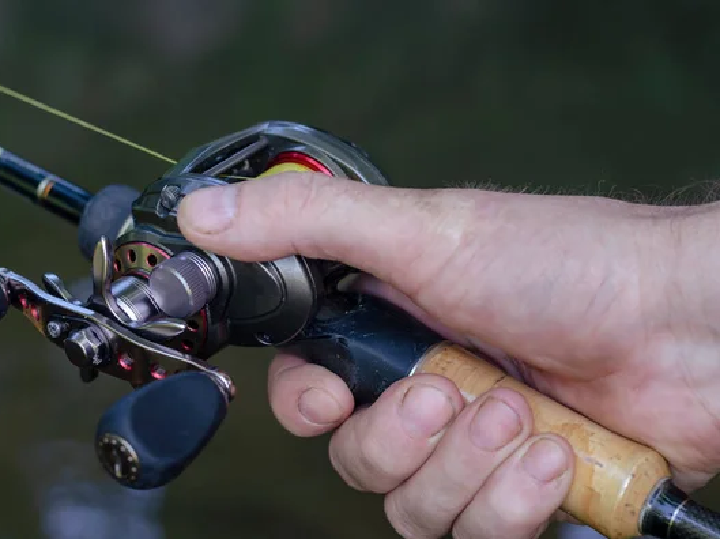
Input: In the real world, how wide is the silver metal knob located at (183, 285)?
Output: Around 0.7 inches, I'd say.
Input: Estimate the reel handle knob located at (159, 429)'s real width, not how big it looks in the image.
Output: Best guess: 0.9 inches.
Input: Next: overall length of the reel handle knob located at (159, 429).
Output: Best guess, 1.3 inches.
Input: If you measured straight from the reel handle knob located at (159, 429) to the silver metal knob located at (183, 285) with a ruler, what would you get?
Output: Best guess: 2.0 inches.
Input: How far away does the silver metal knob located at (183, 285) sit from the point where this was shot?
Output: It's about 15.0 inches away.
